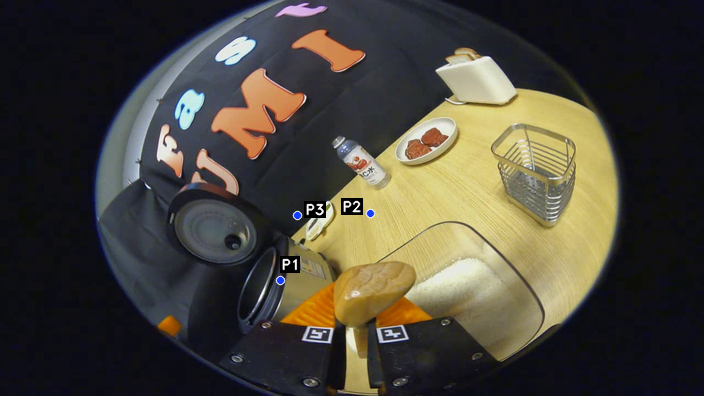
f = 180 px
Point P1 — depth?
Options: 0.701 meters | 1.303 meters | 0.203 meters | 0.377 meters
0.203 meters
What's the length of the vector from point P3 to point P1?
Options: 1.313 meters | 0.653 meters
0.653 meters
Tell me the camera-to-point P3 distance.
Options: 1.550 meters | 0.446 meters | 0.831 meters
0.831 meters
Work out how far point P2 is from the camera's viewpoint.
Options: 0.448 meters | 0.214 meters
0.448 meters
